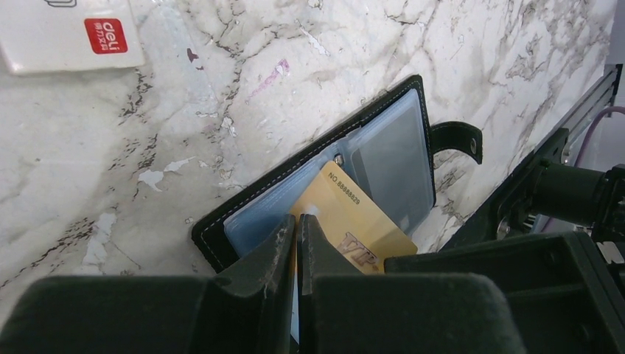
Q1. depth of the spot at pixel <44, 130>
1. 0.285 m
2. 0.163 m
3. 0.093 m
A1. 3

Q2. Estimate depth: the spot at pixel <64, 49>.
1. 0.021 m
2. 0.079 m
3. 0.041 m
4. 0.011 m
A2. 2

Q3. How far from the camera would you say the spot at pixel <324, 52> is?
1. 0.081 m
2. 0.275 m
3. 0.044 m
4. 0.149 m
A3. 4

